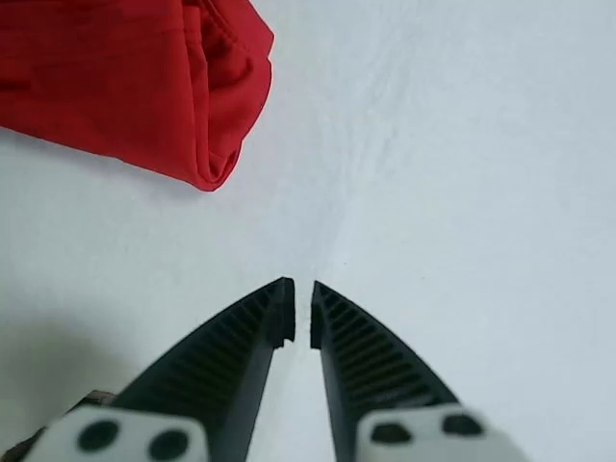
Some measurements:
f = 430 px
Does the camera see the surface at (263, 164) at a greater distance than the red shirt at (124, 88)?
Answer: Yep.
